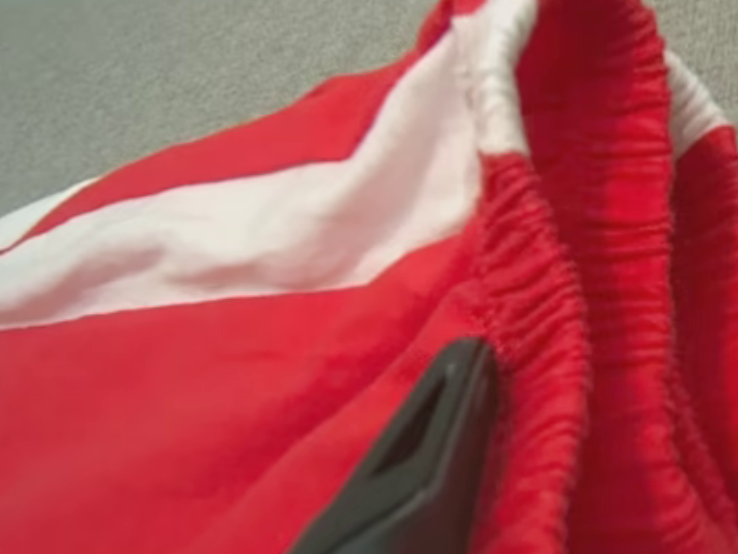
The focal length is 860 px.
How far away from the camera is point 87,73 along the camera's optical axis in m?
0.336

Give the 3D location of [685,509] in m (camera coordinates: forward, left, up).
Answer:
(0.099, -0.038, -0.029)

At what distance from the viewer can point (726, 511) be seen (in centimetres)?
10.4

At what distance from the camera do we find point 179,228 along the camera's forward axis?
0.191 m

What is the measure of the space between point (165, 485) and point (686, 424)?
0.318 ft

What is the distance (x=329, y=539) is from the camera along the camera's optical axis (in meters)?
0.081

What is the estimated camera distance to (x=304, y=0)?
272mm

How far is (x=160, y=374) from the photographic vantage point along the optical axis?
0.182 metres

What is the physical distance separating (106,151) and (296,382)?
153mm

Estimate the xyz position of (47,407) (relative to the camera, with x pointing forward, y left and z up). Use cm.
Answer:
(19.7, 6.2, -2.7)

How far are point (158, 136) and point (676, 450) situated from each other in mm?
204

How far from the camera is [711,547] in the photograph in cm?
9.9

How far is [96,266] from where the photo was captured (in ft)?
0.672

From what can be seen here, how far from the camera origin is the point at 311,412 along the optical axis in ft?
0.511

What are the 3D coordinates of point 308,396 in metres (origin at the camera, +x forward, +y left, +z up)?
(0.156, 0.010, -0.021)
